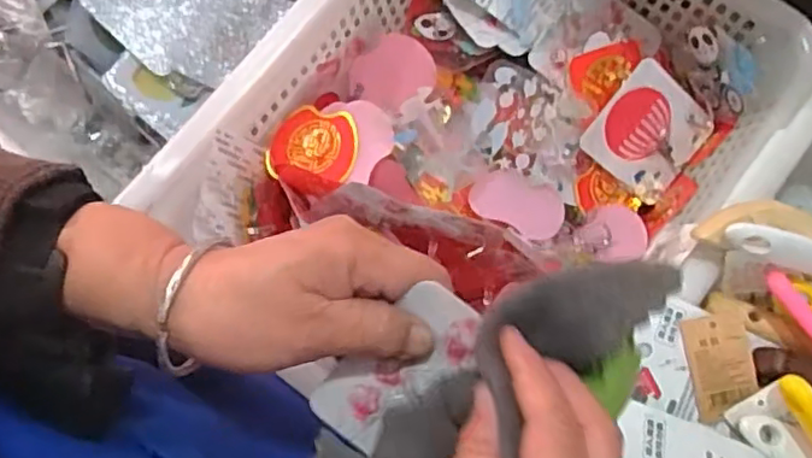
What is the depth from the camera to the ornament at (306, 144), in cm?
47.6
